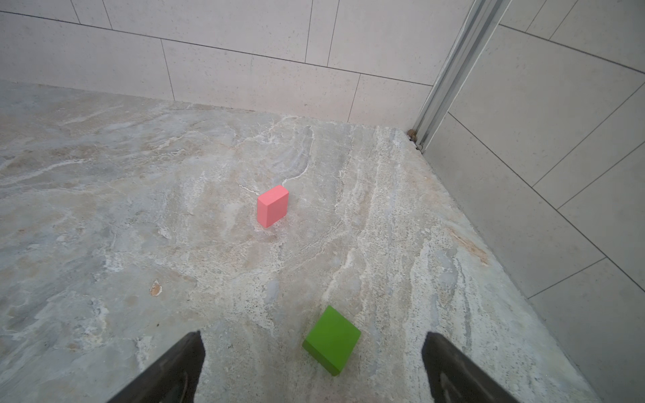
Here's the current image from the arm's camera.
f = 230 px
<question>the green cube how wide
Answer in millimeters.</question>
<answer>Roughly 30 mm.</answer>
